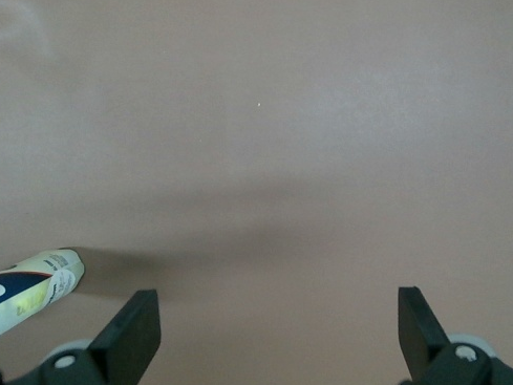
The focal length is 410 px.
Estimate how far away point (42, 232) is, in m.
0.65
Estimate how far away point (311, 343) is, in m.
0.64
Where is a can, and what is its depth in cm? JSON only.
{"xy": [22, 290], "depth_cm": 50.8}
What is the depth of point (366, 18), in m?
0.63
